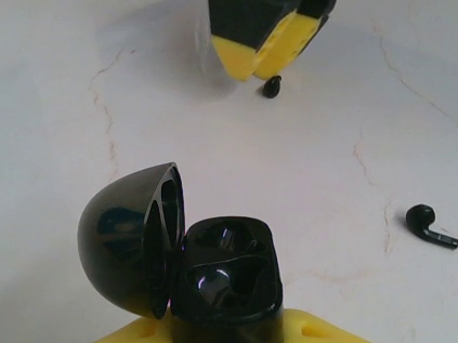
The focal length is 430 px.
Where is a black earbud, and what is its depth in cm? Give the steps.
Position in the image: (421, 216)
Opposite edges: (411, 208), (445, 247)
Apparent size = √((445 - 411)² + (247 - 208)²) = 52 px
True size ≈ 2.8 cm
Distance from the camera = focal length · true size / apparent size = 430 · 2.8 / 52 = 23.2 cm
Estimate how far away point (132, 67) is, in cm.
35.6
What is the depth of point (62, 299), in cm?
20.1
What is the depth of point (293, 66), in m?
0.376
